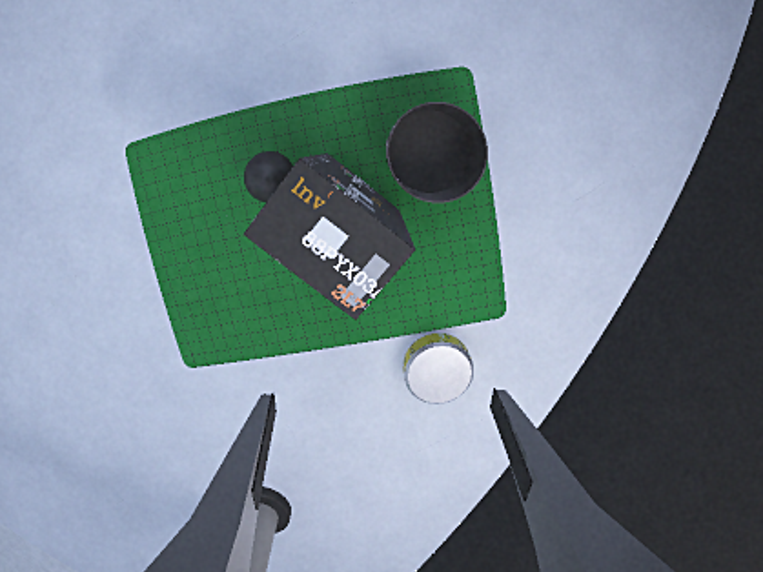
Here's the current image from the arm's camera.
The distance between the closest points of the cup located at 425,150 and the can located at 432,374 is 16.7 centimeters.
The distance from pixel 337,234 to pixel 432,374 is 28.5 centimeters.
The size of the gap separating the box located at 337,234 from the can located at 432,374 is 12.5 centimeters.
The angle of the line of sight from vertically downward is 17°.
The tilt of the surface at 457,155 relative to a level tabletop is 1°.
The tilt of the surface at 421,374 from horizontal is 0°.
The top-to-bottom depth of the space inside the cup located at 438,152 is 7.2 centimeters.
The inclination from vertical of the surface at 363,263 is 90°.
